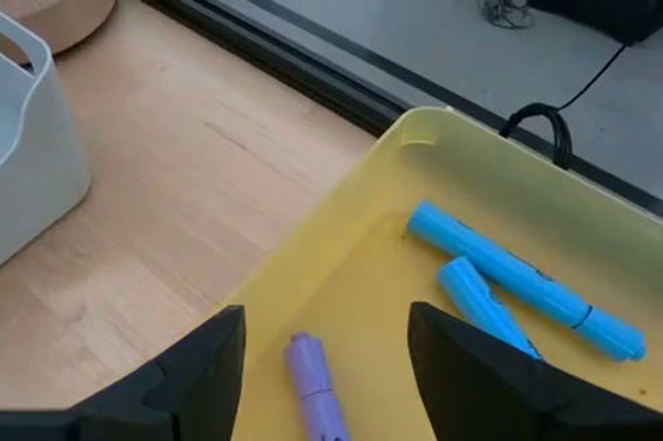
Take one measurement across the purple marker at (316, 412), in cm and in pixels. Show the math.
True span: about 1.6 cm
Edges: (302, 417), (340, 406)
Apparent span = sqrt((340 - 302)^2 + (417 - 406)^2) = 40 px
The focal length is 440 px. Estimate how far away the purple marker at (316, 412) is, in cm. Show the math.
Depth = focal length * true span / apparent span = 440 * 1.6 / 40 = 17.6 cm
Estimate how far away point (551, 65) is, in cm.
165.6
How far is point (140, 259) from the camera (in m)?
0.229
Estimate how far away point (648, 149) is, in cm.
145.4
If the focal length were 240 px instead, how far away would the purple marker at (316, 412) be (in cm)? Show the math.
Depth = focal length * true span / apparent span = 240 * 1.6 / 40 = 9.6 cm
